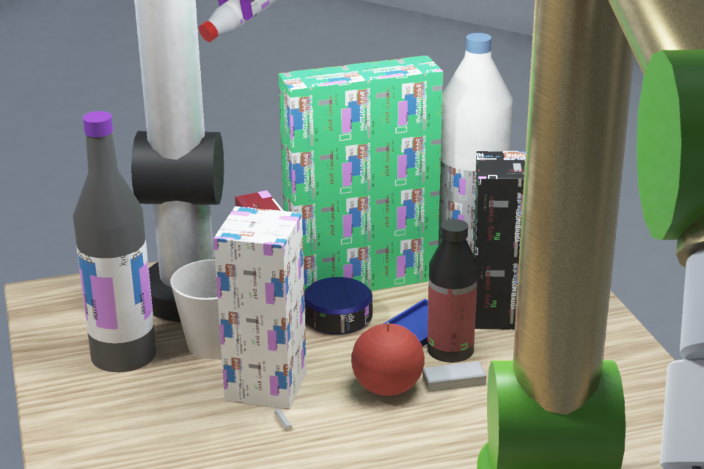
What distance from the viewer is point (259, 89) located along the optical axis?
13.876 ft

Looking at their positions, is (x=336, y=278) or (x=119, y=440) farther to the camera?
(x=336, y=278)

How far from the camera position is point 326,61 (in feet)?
14.590

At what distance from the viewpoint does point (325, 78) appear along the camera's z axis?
4.927ft

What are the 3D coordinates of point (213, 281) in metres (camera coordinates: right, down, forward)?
(-0.165, 0.056, 1.534)

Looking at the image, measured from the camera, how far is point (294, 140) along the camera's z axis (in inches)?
59.21

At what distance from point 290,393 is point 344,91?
354mm

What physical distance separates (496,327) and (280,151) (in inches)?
91.17

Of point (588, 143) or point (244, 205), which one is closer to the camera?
point (588, 143)

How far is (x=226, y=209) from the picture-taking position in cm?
348.3

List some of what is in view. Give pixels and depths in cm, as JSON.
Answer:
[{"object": "block", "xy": [454, 376], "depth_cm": 144.2}, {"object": "box", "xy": [364, 168], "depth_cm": 154.9}]

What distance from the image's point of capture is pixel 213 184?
4.905 ft

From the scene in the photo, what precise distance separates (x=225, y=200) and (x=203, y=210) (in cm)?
199.7

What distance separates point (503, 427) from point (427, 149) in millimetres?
468

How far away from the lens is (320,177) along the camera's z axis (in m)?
1.537

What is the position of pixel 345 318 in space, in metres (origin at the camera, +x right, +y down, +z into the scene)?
(-0.008, 0.099, 1.531)

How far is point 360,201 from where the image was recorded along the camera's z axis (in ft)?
5.146

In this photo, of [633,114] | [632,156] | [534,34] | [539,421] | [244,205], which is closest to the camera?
[534,34]
